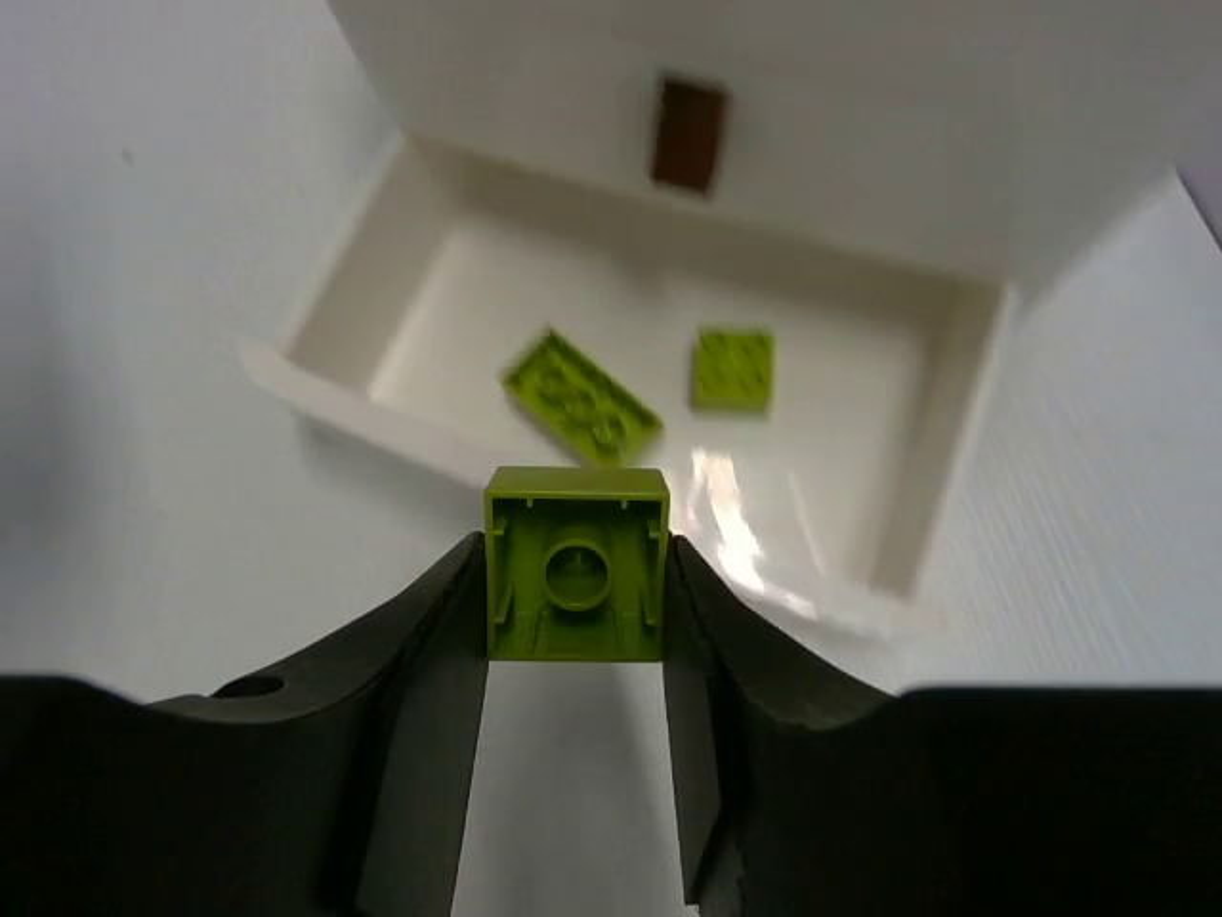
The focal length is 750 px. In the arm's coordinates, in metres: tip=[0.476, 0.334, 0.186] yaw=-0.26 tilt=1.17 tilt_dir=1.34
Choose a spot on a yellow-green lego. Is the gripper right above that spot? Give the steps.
Yellow-green lego: pixel (575, 562)
Where the gripper would land: (579, 553)
Offset right in the picture ≈ 0.001 m
Offset up in the picture ≈ -0.005 m
Picture right, in the arm's axes = (cos(yaw), sin(yaw)) = (cos(-0.26), sin(-0.26)) = (0.966, -0.257)
Picture up, in the arm's axes = (-sin(yaw), cos(yaw)) = (0.257, 0.966)
Move = offset right × picture right + offset up × picture up = 0.001 × (0.966, -0.257) + (-0.005) × (0.257, 0.966) = (0.000, -0.005) m
Target = tip + move = (0.476, 0.334) + (0.000, -0.005) = (0.476, 0.329) m
Distance to move = √(0.000² + (-0.005)²) = 0.005 m
Lined up (within 0.02 m)? 0.005 < 0.02, so yes
